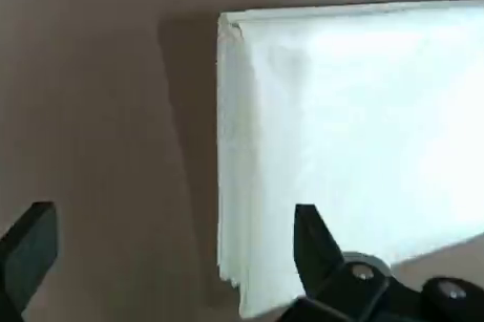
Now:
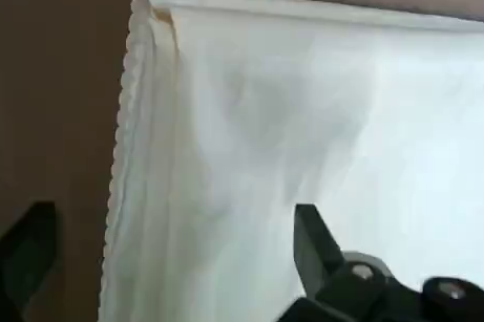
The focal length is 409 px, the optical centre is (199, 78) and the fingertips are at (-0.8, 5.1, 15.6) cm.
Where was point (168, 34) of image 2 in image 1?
[239, 36]
